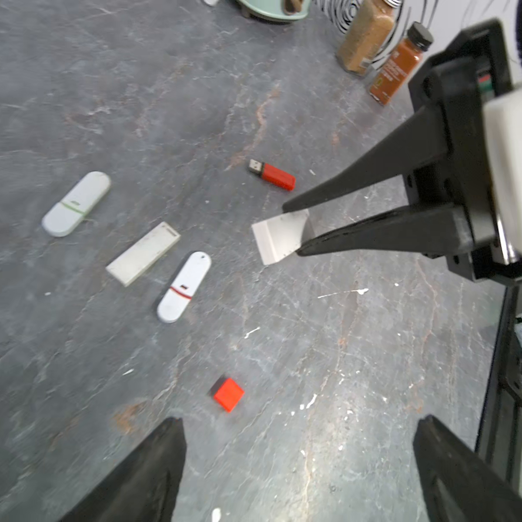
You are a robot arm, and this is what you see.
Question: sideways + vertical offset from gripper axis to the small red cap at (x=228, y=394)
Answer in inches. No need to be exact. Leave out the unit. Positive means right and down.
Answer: (-2, 3)

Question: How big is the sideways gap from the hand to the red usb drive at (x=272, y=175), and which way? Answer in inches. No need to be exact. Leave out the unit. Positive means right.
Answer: -1

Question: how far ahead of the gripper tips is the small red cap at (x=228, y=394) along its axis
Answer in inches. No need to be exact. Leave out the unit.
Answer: 3

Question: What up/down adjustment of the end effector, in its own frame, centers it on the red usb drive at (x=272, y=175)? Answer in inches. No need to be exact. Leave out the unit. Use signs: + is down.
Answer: -1

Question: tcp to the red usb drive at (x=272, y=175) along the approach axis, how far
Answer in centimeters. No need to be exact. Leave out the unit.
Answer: 26

